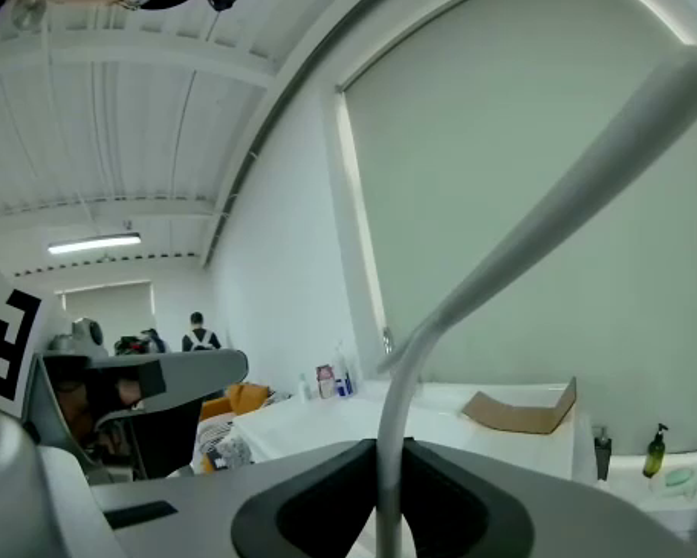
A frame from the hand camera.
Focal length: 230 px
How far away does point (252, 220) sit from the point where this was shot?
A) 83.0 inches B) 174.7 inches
A
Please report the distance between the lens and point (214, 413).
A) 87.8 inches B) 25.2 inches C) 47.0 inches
A
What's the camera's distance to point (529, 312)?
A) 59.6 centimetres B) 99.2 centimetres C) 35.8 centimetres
A
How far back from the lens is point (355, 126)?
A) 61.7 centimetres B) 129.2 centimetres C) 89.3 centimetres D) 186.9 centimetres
B
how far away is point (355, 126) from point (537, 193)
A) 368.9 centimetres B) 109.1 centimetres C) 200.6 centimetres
B
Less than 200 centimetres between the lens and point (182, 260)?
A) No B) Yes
A
